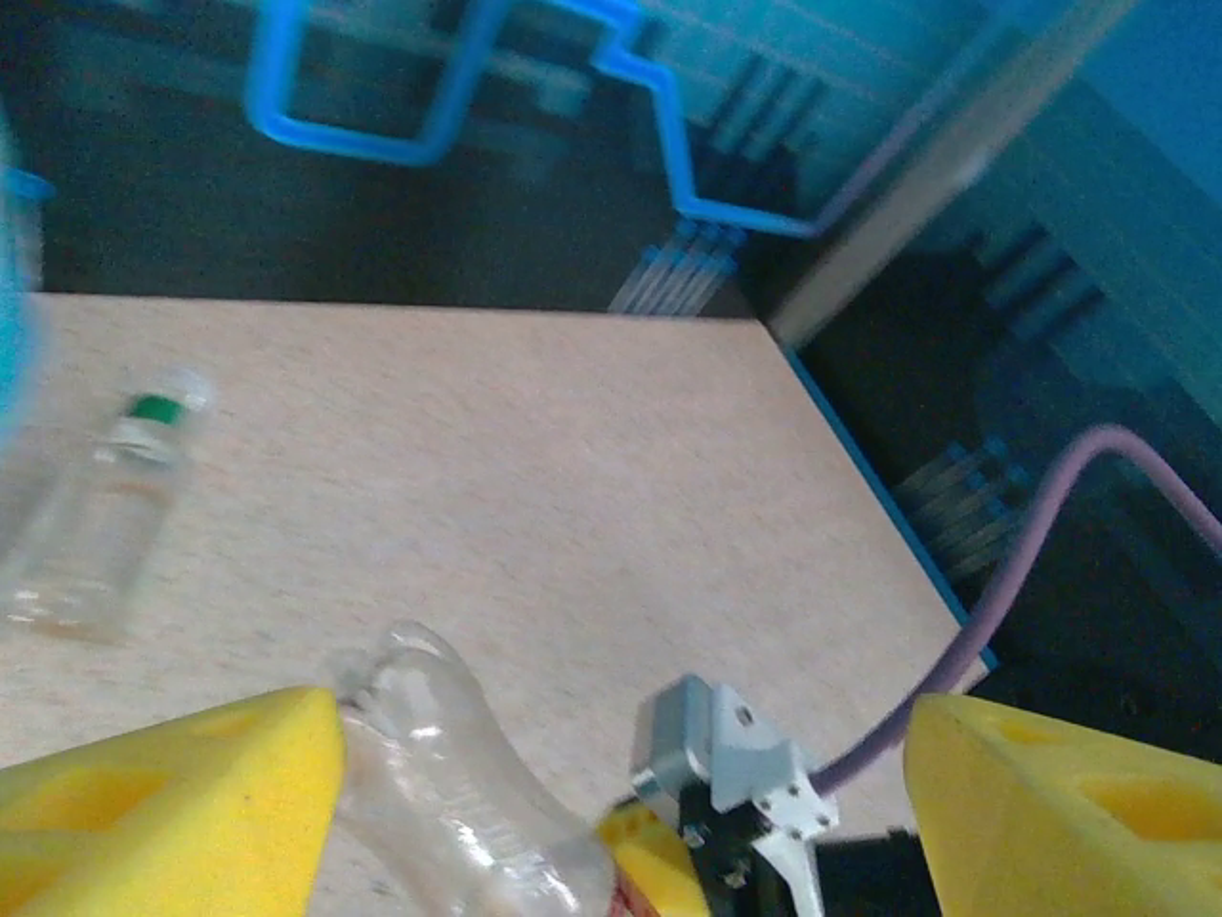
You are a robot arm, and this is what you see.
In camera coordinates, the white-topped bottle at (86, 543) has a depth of 38.0 cm.
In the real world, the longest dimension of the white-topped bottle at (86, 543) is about 15.0 cm.
